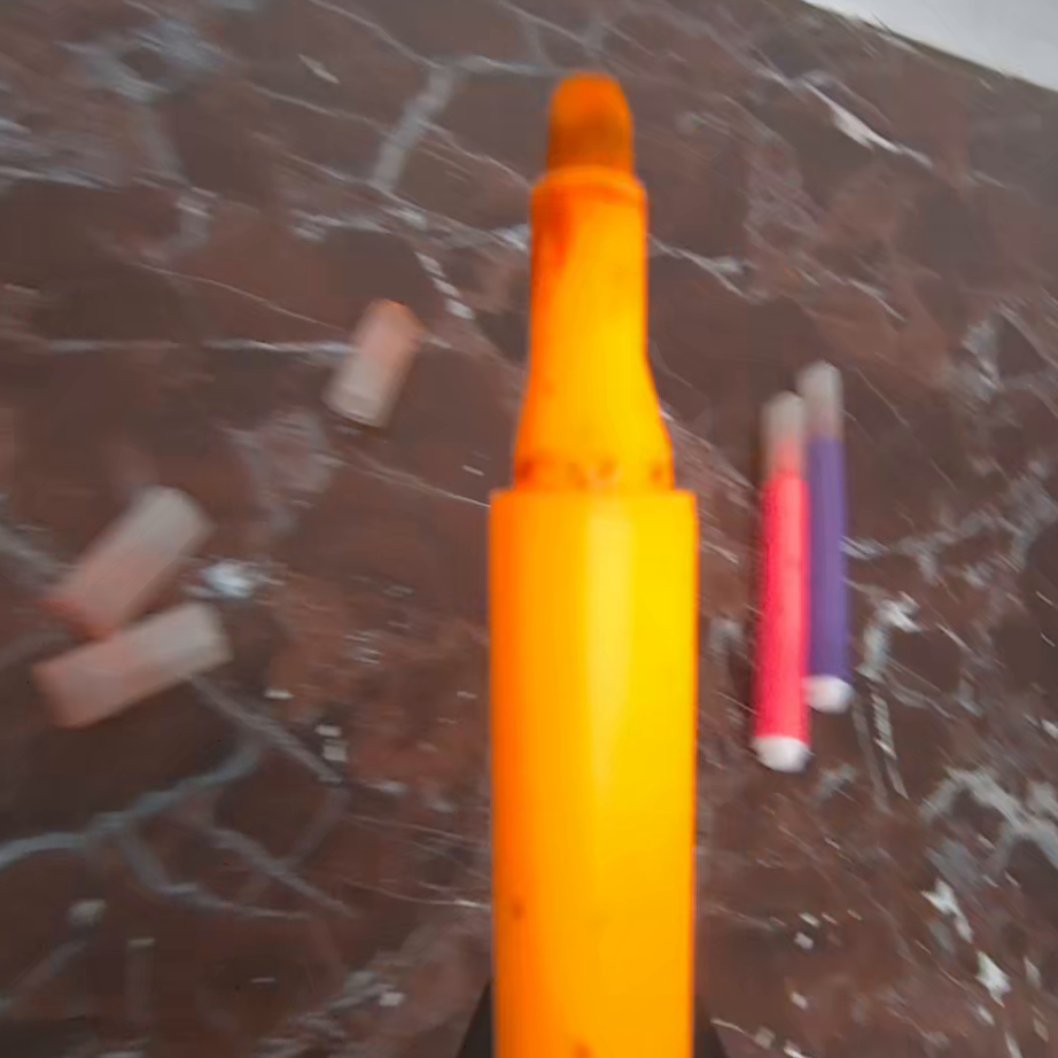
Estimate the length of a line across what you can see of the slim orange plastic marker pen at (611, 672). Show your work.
True size: about 1.4 cm
Edge pixels: (491, 672), (694, 672)
Size in pixels = 694 - 491 = 203 px
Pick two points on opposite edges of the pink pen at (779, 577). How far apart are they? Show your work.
True size: about 13.3 cm
Edge pixels: (778, 396), (781, 770)
Size in pixels = sqrt((781 - 778)^2 + (770 - 396)^2) = 374 px
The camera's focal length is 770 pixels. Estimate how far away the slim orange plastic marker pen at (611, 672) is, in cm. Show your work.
Distance from the camera = focal length * true size / size in pixels = 770 * 1.4 / 203 = 5.3 cm
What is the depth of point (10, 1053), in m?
0.154
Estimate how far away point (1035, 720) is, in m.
0.291
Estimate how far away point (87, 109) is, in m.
0.252
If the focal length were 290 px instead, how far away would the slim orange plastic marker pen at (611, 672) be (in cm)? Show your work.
Distance from the camera = focal length * true size / size in pixels = 290 * 1.4 / 203 = 2.0 cm
